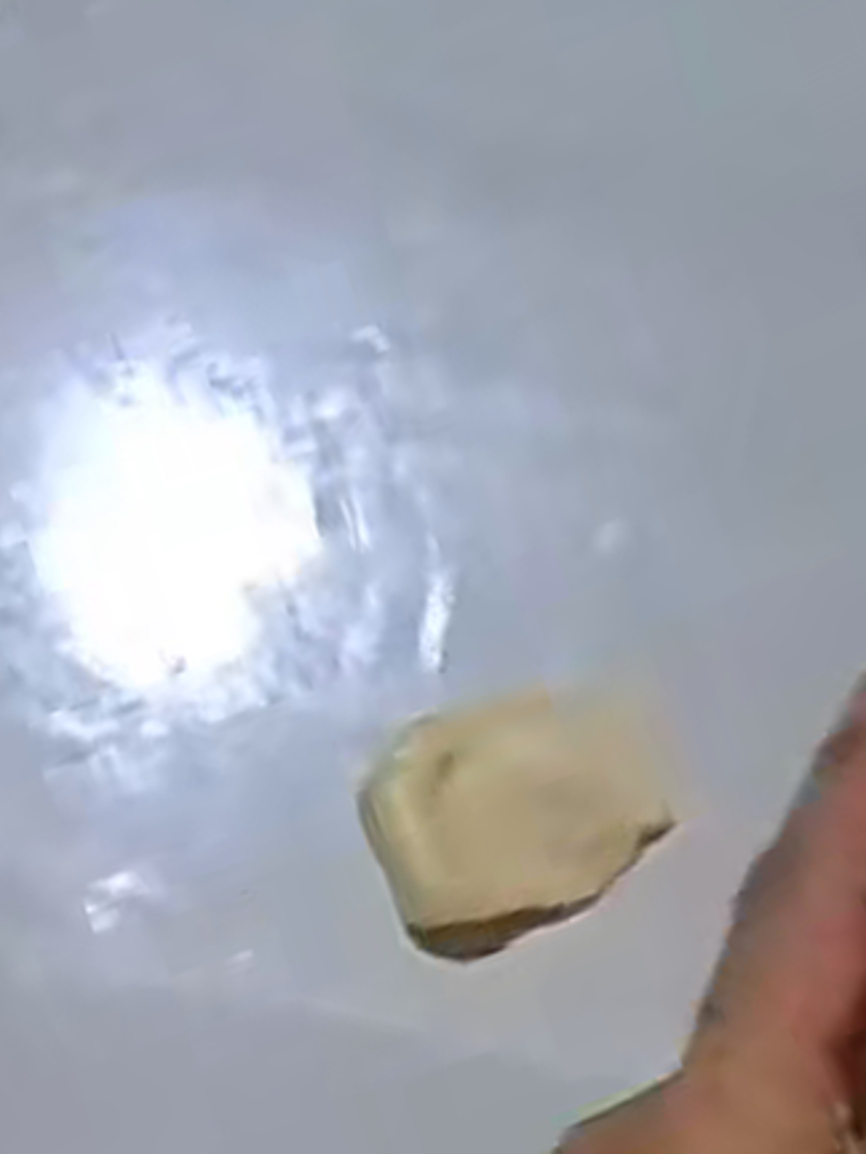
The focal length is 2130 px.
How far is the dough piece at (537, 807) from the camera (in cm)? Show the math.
Opposite edges: (367, 841), (669, 765)
Actual size: about 5.8 cm
Apparent size = sqrt((669 - 367)^2 + (841 - 765)^2) = 311 px
Depth = focal length * actual size / apparent size = 2130 * 5.8 / 311 = 39.7 cm
